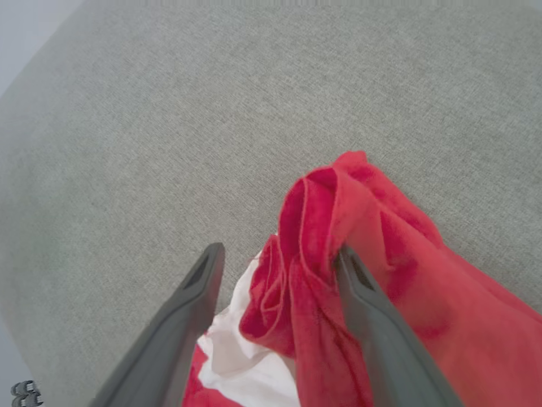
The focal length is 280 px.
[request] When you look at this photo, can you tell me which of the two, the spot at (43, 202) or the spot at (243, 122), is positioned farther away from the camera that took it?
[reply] the spot at (43, 202)
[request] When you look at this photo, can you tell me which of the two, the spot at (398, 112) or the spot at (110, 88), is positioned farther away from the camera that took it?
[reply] the spot at (110, 88)
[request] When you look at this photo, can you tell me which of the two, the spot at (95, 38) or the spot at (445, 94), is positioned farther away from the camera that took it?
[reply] the spot at (95, 38)
